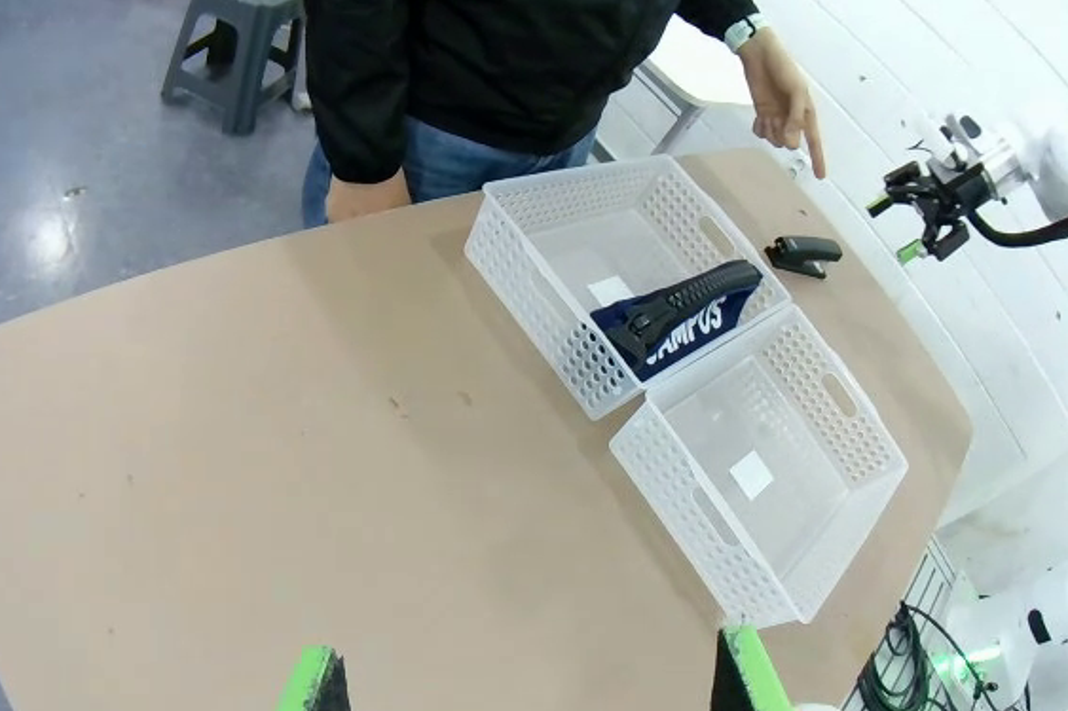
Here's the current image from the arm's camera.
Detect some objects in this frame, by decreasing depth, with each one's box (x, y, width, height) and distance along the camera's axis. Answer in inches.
black stapler: [764, 237, 80, 42]; 32.3 in
white plastic basket: [467, 155, 322, 264]; 25.0 in
white plastic basket: [611, 305, 296, 323]; 24.6 in

